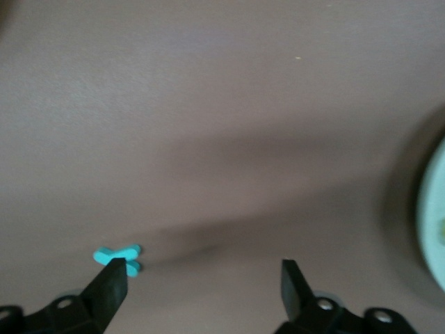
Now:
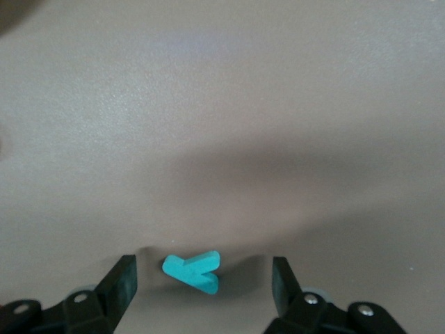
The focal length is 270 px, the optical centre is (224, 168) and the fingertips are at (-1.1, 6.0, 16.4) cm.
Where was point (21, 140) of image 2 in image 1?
out of view
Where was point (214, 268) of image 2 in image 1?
[134, 258]
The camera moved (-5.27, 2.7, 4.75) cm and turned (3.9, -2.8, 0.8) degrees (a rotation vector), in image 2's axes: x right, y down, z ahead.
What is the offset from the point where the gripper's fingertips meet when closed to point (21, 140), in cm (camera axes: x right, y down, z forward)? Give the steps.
In image 1: out of view, so can't triangulate
Depth by eye: about 15.5 cm
Right of the camera = (x - centre x) * depth / focal length = (21 - 224) * 15.5 / 270 = -11.7 cm
Down from the camera = (y - centre y) * depth / focal length = (140 - 168) * 15.5 / 270 = -1.6 cm
Offset = (right, down, depth) - fingertips = (-11.7, -1.6, 15.5) - (-1.1, 6.0, 16.4) = (-10.6, -7.6, -0.9) cm
Between the fingers? no
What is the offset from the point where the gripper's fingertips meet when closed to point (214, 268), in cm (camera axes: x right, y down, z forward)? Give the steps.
In image 1: (134, 258)
Lens distortion: small
With the camera's turn undone = (134, 258) rotated by (-3.9, 2.8, -0.8) degrees = (148, 279)
Parallax in x = 148 - 214 = -66 px
Pixels from centre = 148 - 224 = -76 px
Depth = (focal length * move right - pixels from centre * move ahead) / parallax = (270 * (-5.27) - (-76) * 4.75) / (-66) = (-1422.9 - (-361)) / (-66) = -1061.9 / (-66) = 16.1 cm
Right of the camera = (x - centre x) * depth / focal length = (214 - 224) * 16.1 / 270 = -0.6 cm
Down from the camera = (y - centre y) * depth / focal length = (268 - 168) * 16.1 / 270 = 6.0 cm
Offset = (right, down, depth) - fingertips = (-0.6, 6.0, 16.1) - (-1.1, 6.0, 16.4) = (0.5, 0.0, -0.3) cm
Between the fingers? yes
